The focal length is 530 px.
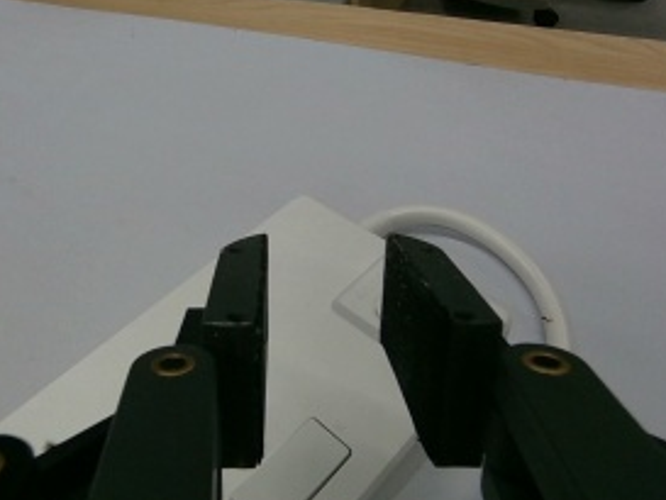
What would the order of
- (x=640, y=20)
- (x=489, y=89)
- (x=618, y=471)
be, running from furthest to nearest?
(x=640, y=20) > (x=489, y=89) > (x=618, y=471)

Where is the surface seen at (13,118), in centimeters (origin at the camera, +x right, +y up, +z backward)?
(-18.1, 7.5, -28.3)

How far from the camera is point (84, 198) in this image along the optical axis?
0.23 metres

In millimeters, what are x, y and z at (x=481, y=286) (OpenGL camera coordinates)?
(52, -13, -194)

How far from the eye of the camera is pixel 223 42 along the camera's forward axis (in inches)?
12.95

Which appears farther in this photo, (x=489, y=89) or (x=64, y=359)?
(x=489, y=89)

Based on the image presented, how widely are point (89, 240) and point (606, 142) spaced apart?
0.23m

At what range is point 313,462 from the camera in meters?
0.13

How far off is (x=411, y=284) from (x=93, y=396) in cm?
9.9

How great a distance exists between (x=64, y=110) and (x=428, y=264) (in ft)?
0.88

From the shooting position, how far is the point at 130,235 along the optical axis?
0.22 m

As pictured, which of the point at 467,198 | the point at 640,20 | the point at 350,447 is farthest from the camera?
the point at 640,20

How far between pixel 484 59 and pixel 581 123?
0.327 feet

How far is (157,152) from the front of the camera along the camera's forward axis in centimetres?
25.4

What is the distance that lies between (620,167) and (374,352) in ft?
0.50

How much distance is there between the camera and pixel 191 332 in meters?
0.08

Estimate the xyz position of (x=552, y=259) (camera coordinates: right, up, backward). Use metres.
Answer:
(0.079, -0.003, -0.200)

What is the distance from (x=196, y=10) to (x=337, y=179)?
0.25m

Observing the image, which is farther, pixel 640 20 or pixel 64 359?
pixel 640 20

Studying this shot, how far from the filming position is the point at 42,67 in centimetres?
32.2

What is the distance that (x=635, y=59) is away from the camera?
1.062ft

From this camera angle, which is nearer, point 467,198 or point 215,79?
point 467,198

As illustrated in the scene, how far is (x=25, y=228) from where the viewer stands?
0.22 metres
